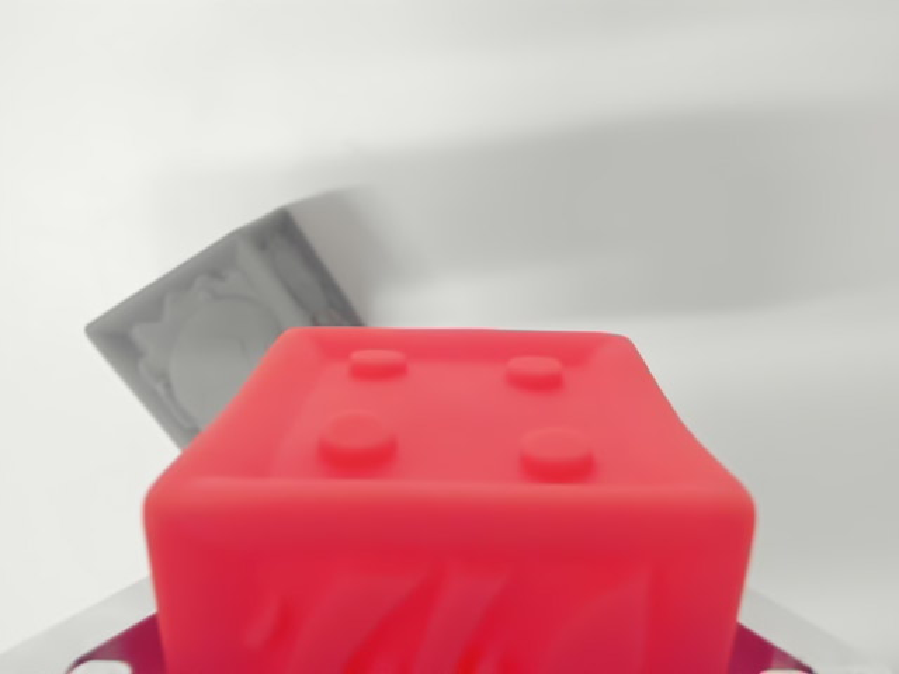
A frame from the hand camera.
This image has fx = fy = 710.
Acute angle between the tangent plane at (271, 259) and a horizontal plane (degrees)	87
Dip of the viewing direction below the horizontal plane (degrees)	73
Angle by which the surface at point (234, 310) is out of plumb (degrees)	89
